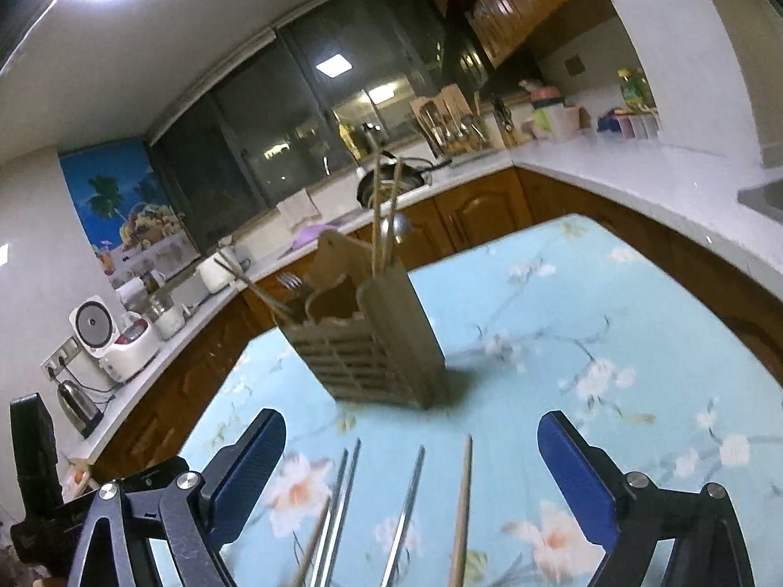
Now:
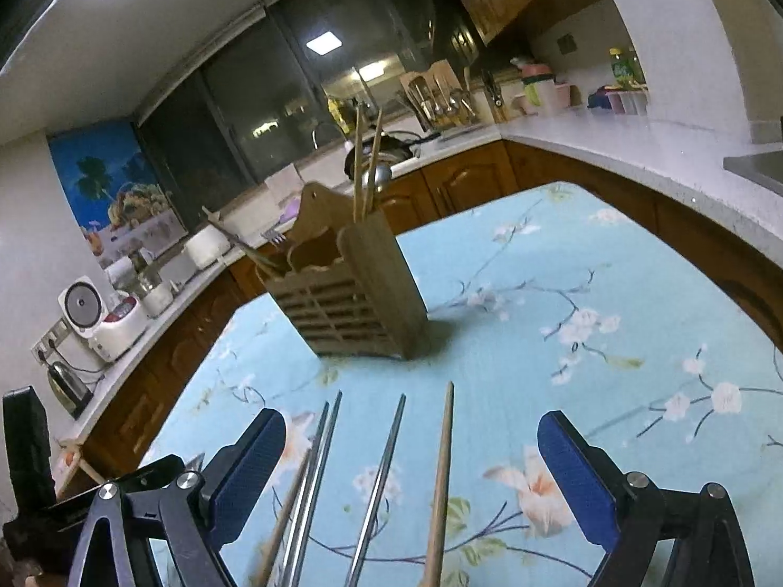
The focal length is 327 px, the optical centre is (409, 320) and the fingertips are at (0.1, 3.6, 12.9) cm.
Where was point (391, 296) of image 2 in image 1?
[409, 349]
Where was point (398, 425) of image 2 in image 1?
[418, 476]
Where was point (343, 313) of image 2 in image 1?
[362, 364]
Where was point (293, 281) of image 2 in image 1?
[310, 330]
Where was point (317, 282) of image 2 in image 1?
[336, 335]
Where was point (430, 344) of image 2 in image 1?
[448, 394]
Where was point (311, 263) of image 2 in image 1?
[329, 315]
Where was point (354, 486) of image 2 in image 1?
[375, 536]
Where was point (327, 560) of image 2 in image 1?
out of view
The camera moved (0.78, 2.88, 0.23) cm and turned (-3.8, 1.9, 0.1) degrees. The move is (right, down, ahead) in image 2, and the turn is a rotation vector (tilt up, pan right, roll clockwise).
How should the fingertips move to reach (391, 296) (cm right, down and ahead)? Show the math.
In image 1: (409, 349)
Lens distortion: small
Corrected for the turn = (409, 349) rotated by (3.8, -1.9, -0.1) degrees = (398, 327)
Disparity in y = 327 - 296 = 31 px
Pixels from centre = 327 - 320 = 7 px
Depth = (focal length * move down - pixels from centre * move ahead) / disparity = (327 * 2.88 - 7 * 0.23) / 31 = (941.76 - 1.61) / 31 = 940.15 / 31 = 30.3 cm
Right of the camera = (x - centre x) * depth / focal length = (391 - 409) * 30.3 / 327 = -1.7 cm
Down from the camera = (y - centre y) * depth / focal length = (296 - 320) * 30.3 / 327 = -2.2 cm
From the fingertips = (right, down, depth) - fingertips = (-1.7, -2.2, 30.3) - (0.1, 3.6, 12.9) = (-1.8, -5.8, 17.4) cm
Between the fingers? no
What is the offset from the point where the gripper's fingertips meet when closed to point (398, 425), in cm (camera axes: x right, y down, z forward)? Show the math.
In image 1: (418, 476)
Lens distortion: too large to triangulate
Estimated depth ≈ 25.1 cm
Right of the camera ≈ -0.8 cm
Down from the camera ≈ 8.4 cm
From the fingertips = (right, down, depth) - fingertips = (-0.8, 8.4, 25.1) - (0.1, 3.6, 12.9) = (-0.9, 4.8, 12.2) cm
Between the fingers? no
